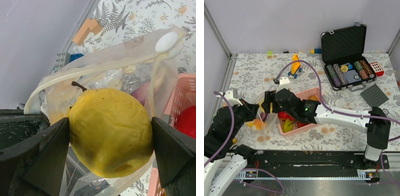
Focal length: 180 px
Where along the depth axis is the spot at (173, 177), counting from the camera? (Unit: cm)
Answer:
9.5 cm
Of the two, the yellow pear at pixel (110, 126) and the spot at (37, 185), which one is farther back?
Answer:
The yellow pear at pixel (110, 126)
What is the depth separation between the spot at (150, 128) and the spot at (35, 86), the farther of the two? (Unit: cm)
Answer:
46.8 cm
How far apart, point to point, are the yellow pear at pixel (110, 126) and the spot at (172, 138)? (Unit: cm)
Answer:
3.9 cm
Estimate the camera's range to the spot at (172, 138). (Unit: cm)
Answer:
9.6 cm
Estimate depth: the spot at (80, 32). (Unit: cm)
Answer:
48.5 cm
